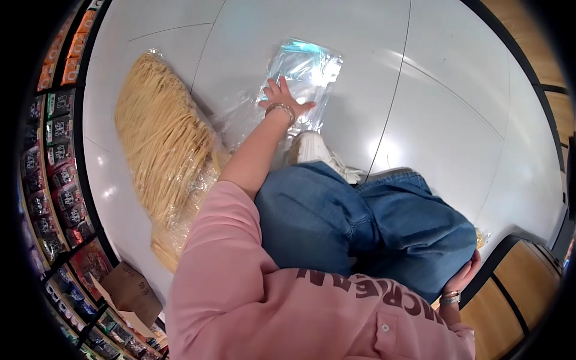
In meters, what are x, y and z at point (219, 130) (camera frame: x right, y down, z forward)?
(-0.218, -0.131, 0.455)

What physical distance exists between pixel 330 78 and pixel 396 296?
500mm

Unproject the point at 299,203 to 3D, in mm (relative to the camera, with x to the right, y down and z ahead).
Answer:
(-1, 38, 287)

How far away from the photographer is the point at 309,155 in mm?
406

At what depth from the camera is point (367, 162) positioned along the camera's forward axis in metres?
0.50

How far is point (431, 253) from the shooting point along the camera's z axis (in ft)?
0.97

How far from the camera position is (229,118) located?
45.6 centimetres

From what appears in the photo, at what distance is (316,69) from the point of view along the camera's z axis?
1.400 feet

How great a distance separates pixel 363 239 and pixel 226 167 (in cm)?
32.7

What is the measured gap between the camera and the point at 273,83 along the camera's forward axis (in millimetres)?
434

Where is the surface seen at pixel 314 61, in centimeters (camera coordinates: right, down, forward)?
(3.9, -31.0, 41.7)

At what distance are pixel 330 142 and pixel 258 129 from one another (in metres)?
0.22

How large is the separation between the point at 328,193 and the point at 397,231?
0.21 m

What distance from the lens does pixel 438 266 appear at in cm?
28.2

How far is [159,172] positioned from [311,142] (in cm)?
39.6

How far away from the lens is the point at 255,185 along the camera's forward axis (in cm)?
28.6

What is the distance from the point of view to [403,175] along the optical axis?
1.502 feet

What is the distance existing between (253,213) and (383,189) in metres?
0.35
